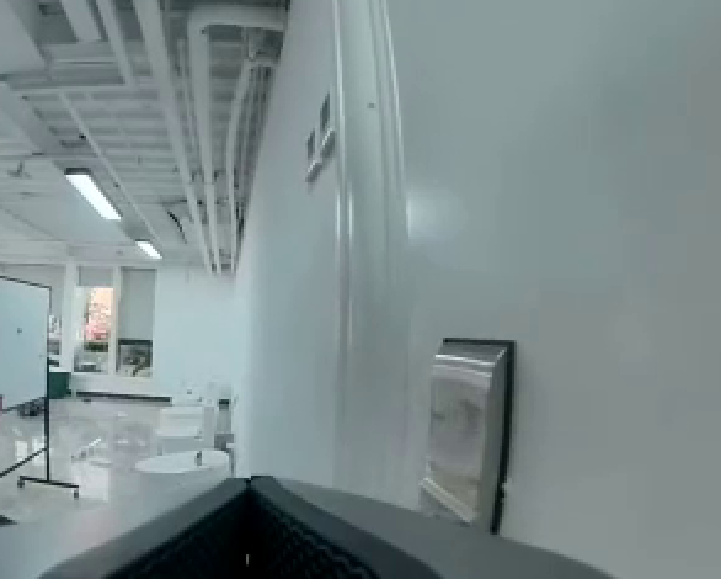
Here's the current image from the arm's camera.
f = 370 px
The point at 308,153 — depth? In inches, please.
28.9 in

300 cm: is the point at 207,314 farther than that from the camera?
no

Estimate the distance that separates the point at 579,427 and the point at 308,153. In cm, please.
69.0 cm

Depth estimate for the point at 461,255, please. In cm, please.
27.6 cm

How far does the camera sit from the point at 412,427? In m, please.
0.312 m

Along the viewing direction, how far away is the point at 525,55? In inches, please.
8.3 in

